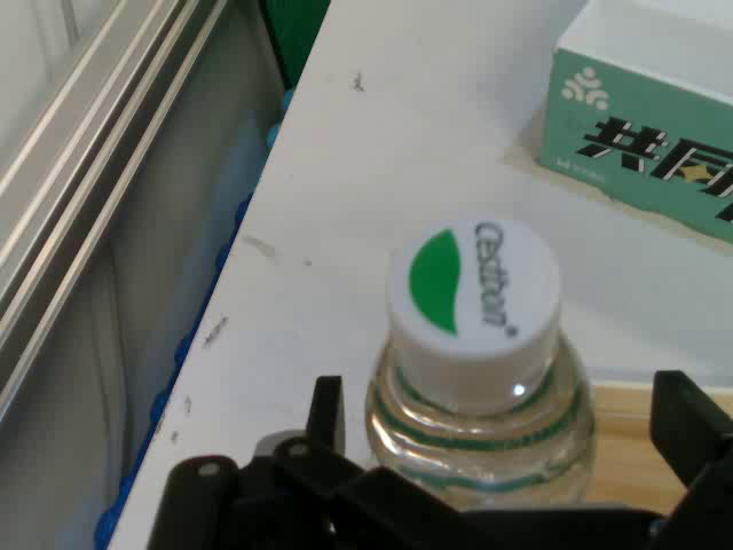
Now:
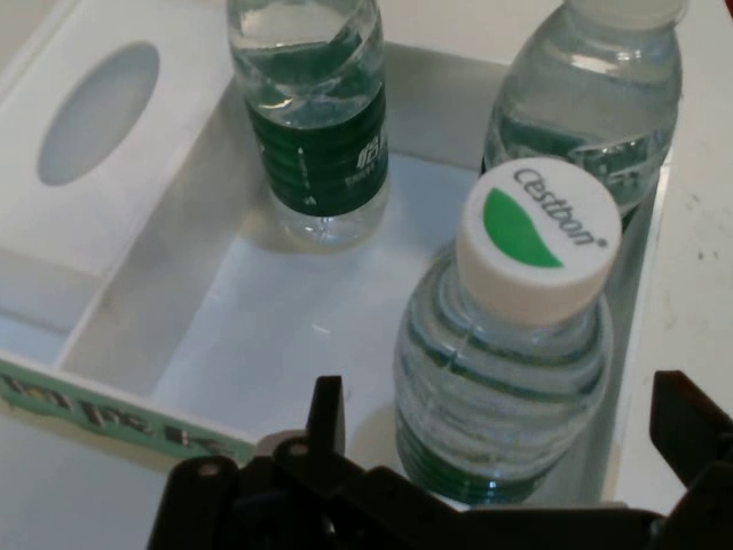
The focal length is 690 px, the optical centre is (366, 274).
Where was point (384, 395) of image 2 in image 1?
out of view
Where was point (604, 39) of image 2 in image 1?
out of view
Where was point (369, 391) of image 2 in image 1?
out of view
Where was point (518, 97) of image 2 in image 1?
out of view
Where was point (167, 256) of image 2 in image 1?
out of view
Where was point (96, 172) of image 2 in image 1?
out of view
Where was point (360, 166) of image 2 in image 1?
out of view
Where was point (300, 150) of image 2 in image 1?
out of view
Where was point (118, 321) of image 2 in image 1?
out of view
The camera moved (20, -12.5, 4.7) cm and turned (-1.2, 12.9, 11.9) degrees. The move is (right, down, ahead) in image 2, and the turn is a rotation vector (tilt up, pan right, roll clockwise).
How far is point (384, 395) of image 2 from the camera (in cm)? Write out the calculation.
Match in image 1: out of view, so can't triangulate
Depth ≈ 31.9 cm
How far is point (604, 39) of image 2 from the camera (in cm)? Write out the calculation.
Match in image 1: out of view, so can't triangulate
Depth ≈ 19.3 cm
